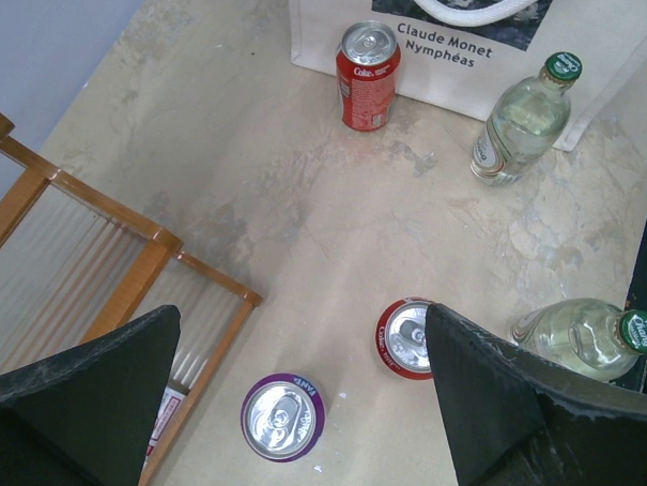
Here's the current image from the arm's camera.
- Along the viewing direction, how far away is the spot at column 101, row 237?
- 48.4 cm
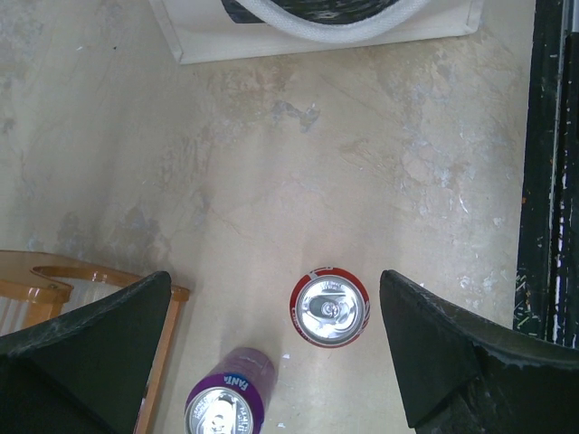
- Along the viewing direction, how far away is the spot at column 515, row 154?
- 39.0 cm
